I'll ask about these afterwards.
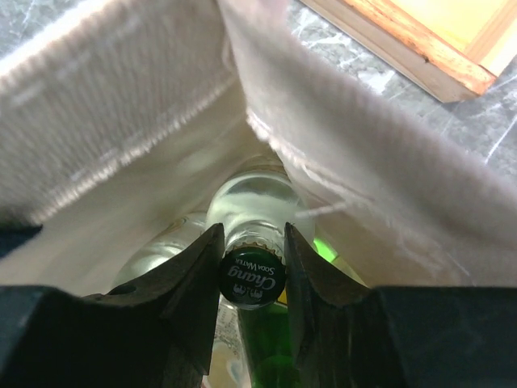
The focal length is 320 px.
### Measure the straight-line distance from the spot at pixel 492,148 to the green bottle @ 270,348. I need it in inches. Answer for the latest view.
9.7 inches.

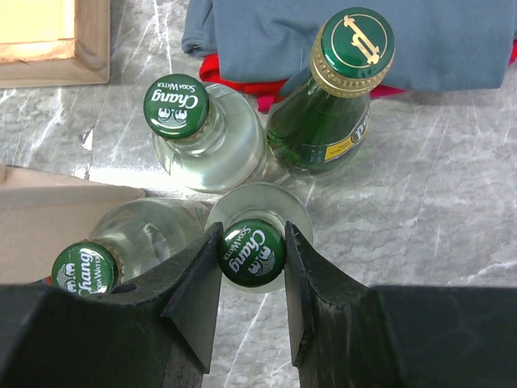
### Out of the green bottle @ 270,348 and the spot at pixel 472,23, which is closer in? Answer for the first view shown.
The green bottle @ 270,348.

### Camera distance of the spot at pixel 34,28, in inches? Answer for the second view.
11.8 inches.

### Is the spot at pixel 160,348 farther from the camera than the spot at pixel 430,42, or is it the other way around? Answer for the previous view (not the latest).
The spot at pixel 430,42.

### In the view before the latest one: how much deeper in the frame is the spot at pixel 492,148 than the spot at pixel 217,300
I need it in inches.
5.2 inches.

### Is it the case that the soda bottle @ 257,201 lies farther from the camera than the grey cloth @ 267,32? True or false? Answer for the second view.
False.

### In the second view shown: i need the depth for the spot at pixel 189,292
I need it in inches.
3.1 inches.

